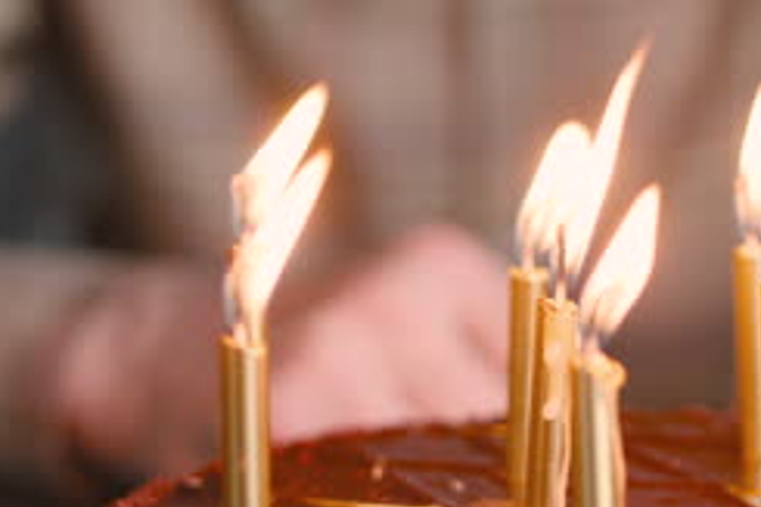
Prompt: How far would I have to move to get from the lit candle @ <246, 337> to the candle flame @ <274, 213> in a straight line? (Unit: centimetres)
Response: About 2.6 centimetres.

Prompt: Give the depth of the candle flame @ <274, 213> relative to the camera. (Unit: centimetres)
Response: About 45.5 centimetres.

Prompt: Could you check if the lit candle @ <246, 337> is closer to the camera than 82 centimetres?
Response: Yep.

